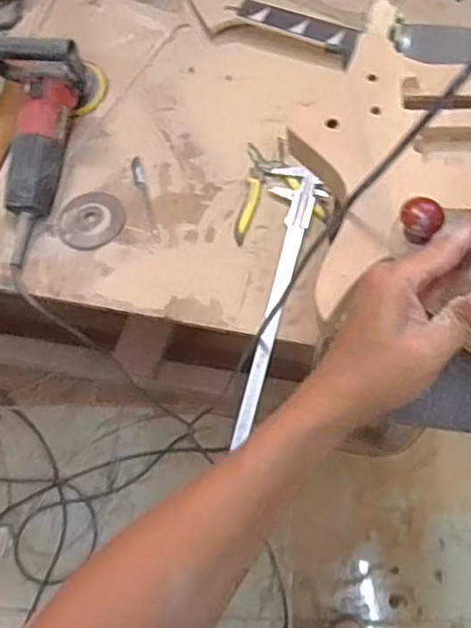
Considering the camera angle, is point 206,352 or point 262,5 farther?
point 206,352

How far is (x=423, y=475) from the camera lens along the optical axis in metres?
1.35

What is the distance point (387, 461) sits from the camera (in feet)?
4.42

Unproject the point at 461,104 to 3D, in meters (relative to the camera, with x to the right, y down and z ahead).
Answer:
(0.196, -0.181, 0.520)

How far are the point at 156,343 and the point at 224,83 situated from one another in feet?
1.86

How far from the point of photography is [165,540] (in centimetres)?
37.5

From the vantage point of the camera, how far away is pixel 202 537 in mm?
376

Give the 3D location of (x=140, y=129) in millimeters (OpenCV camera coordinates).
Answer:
(-138, -272, 929)

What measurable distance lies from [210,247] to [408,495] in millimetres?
774

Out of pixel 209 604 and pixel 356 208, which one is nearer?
pixel 209 604

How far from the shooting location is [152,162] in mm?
908

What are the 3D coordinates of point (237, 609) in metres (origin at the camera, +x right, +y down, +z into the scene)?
(0.011, 0.557, 1.326)

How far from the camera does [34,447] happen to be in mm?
1490

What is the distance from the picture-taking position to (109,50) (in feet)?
3.26

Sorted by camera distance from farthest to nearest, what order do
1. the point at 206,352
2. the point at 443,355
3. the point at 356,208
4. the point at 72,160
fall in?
the point at 206,352
the point at 72,160
the point at 356,208
the point at 443,355

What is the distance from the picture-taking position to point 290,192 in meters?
0.85

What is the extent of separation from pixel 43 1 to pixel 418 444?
1101 millimetres

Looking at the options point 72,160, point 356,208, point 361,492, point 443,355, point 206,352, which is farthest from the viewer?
point 206,352

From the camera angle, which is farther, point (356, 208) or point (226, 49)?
point (226, 49)

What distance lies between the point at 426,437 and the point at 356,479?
0.17m

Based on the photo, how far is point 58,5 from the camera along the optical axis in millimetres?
1044

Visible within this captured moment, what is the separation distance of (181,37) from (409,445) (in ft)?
3.01

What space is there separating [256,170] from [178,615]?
0.62 meters
